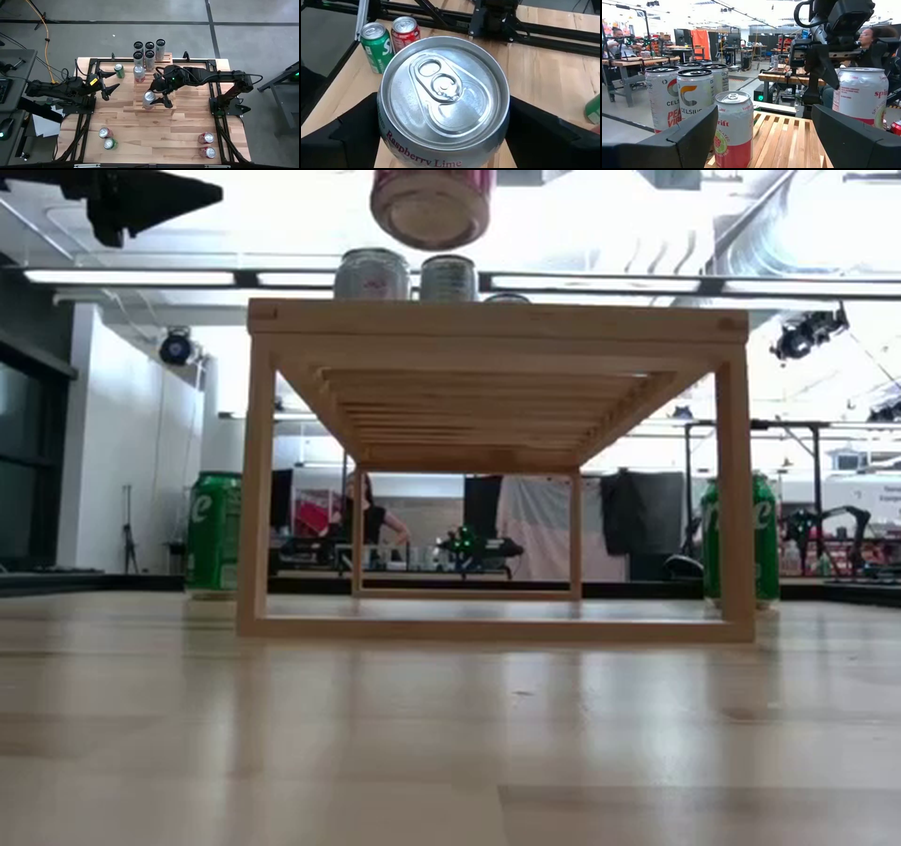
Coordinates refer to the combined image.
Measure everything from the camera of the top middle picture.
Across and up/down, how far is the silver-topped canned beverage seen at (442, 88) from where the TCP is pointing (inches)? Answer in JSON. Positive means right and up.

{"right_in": -0.1, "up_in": 0.7}

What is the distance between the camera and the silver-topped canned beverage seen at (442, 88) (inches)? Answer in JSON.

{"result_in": 3.3}

